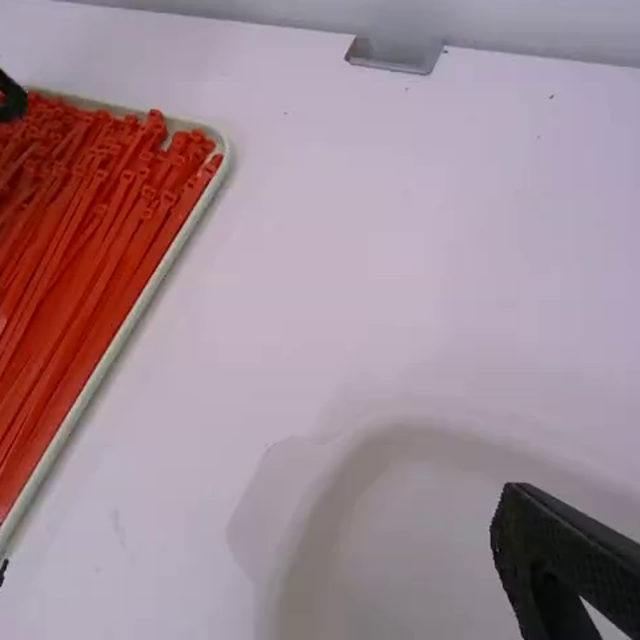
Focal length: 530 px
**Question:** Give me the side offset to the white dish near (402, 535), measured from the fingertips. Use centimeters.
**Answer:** right by 7.3 centimetres

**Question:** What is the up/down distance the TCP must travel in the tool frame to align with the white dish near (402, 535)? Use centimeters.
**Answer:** down by 12.0 centimetres

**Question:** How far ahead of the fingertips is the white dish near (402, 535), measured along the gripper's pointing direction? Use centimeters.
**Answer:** 10.5 centimetres

